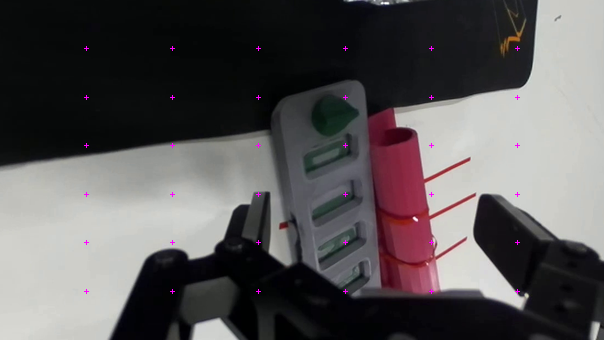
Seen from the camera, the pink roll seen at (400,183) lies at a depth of 191 mm.
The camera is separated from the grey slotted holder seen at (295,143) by 159 mm.
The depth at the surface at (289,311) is 86 mm.
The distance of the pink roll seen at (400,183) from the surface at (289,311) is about 120 mm.
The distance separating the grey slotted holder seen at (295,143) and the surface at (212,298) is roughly 75 mm.
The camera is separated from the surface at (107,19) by 118 mm.
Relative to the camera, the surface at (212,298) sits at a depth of 105 mm.
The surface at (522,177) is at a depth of 338 mm.
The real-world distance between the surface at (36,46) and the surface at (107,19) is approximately 22 mm.
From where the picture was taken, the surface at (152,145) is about 134 mm away.
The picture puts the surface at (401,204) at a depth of 195 mm.
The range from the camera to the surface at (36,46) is 108 mm.
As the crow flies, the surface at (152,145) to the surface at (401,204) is 124 mm.
